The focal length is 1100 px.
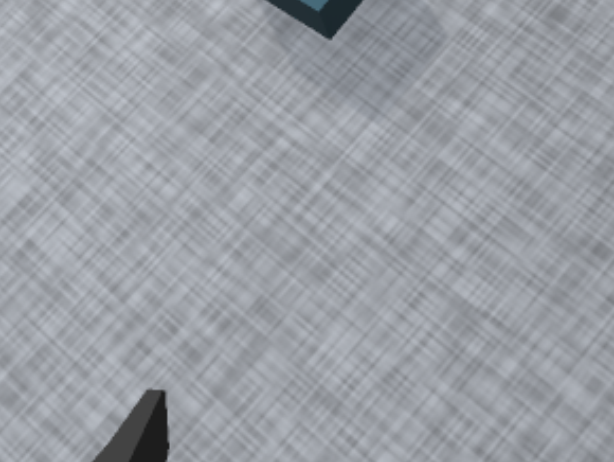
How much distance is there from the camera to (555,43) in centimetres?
27.2

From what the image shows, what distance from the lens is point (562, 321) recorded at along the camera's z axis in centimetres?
24.7

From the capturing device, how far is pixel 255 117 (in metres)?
0.283

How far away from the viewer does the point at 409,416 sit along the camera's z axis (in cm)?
24.8

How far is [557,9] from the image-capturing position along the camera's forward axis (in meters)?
0.275

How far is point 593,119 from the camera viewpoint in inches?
10.33
